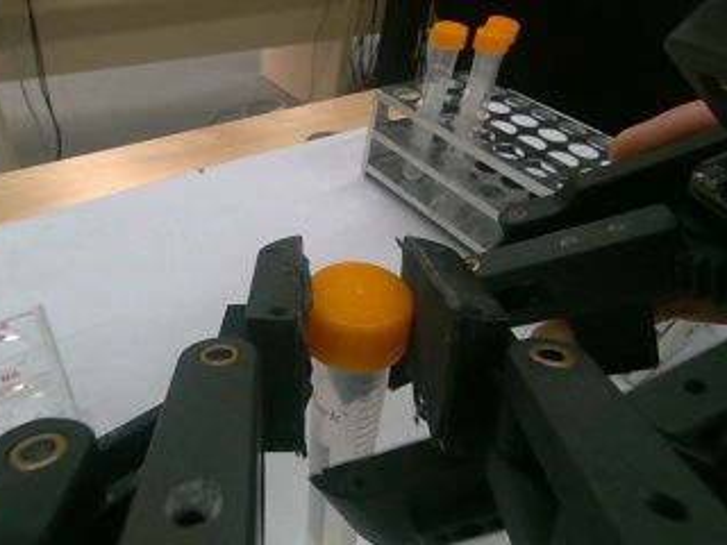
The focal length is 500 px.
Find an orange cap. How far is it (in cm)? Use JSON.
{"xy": [360, 314], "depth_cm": 9.2}
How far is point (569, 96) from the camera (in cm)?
107.0
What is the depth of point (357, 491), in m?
0.10
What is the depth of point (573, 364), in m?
0.07
